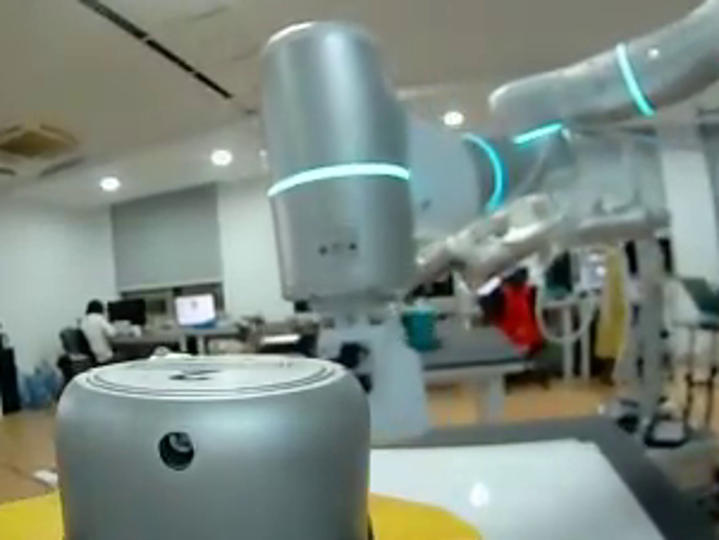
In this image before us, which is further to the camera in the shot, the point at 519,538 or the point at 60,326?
the point at 60,326

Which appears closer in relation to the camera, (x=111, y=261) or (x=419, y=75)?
(x=419, y=75)

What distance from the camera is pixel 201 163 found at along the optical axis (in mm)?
5032

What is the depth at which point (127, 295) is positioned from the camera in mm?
5337

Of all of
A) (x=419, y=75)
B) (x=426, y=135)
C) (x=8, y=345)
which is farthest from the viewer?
(x=8, y=345)

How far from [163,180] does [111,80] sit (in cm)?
232.3

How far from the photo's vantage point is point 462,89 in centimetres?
409.1

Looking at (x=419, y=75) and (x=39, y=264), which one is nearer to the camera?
(x=419, y=75)

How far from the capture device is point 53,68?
103.97 inches

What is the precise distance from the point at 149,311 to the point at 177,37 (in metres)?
3.449

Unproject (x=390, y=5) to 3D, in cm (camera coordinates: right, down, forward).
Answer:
(26.6, -157.4, 277.5)

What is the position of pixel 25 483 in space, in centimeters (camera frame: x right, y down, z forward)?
(-188.1, 128.5, 229.2)

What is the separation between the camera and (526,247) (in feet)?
5.389

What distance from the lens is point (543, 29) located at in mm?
3139

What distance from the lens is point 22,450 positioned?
9.564ft

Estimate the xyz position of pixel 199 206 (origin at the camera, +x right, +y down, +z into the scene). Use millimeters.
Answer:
(-1731, -703, 5314)

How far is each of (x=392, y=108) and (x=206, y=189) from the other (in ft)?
17.426

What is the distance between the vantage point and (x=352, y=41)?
32.6 cm

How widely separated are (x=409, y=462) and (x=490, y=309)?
13.363 ft

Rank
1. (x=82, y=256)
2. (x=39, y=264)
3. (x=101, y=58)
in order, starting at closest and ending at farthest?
(x=101, y=58) < (x=39, y=264) < (x=82, y=256)

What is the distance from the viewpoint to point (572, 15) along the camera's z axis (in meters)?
2.921

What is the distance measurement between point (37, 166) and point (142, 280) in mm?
1781

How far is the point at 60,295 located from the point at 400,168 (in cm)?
575.9
